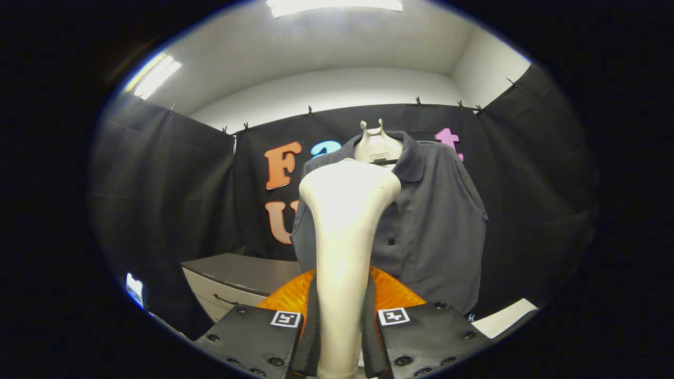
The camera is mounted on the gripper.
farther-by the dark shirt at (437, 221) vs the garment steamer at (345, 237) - 21 centimetres
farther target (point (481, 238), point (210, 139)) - point (210, 139)
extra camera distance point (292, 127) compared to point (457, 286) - 89 centimetres
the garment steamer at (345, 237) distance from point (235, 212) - 129 centimetres
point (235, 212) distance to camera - 112 centimetres
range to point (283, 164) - 111 centimetres
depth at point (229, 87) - 155 centimetres
